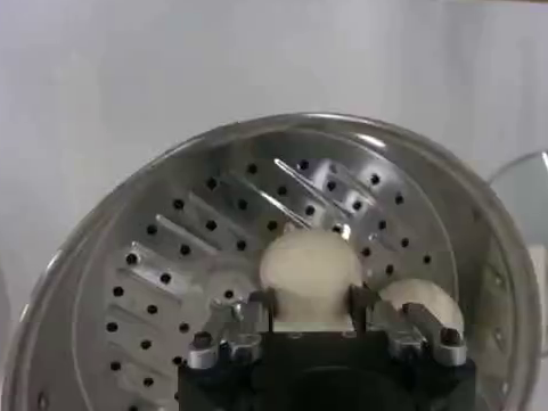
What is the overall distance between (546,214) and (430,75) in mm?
246

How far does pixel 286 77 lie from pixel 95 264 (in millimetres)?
259

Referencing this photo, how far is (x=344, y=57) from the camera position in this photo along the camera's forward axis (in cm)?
39.3

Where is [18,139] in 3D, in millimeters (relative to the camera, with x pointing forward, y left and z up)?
(351, 233, 60)

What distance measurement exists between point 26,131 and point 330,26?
312 millimetres

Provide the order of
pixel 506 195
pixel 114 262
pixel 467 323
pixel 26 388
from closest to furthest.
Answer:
pixel 26 388
pixel 114 262
pixel 467 323
pixel 506 195

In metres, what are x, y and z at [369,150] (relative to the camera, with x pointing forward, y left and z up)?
(0.257, -0.067, 0.038)

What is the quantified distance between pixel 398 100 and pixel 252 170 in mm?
241

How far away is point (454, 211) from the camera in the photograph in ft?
0.824

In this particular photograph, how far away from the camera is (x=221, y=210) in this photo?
0.248 metres

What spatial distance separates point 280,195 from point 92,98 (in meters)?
0.223

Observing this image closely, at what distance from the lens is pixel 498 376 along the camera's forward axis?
0.797 feet

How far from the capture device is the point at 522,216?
1.499 feet

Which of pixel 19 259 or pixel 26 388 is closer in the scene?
pixel 26 388

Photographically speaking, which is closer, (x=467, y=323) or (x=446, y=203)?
(x=446, y=203)

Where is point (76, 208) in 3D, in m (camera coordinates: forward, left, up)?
(0.367, 0.189, -0.003)

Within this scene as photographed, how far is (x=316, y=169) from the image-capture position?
10.00 inches

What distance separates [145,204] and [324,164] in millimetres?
119

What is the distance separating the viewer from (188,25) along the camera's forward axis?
1.190 ft

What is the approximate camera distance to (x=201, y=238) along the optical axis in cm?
24.8

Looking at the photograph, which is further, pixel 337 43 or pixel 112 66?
pixel 337 43

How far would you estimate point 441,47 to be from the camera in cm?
41.0

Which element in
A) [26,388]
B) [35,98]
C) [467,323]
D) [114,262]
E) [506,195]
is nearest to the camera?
[26,388]
